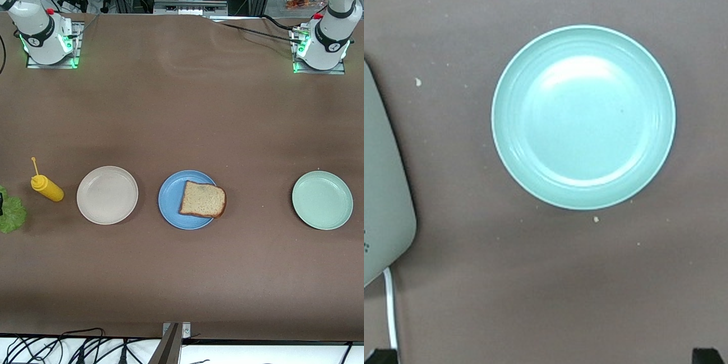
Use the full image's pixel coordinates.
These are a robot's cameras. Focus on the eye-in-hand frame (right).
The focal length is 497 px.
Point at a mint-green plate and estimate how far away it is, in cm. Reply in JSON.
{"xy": [584, 115], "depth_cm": 54.8}
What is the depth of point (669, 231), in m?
0.58
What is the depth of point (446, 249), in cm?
58.2
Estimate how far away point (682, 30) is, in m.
0.54
